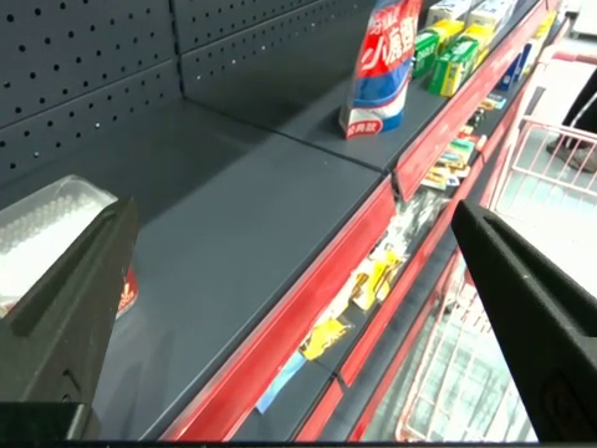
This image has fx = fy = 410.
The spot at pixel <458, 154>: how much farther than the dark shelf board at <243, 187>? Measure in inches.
31.4

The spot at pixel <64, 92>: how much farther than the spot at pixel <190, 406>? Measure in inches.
7.1

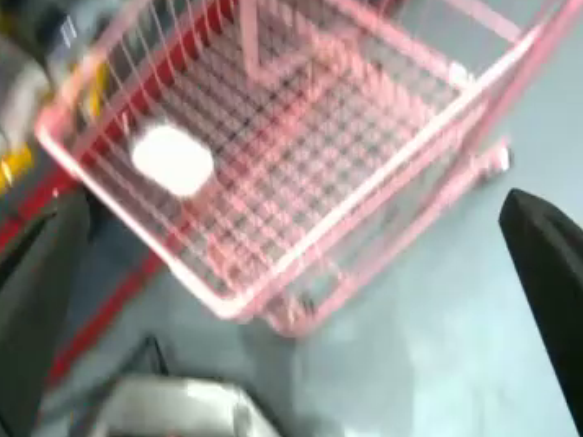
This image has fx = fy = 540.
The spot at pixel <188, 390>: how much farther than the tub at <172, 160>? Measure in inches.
13.6

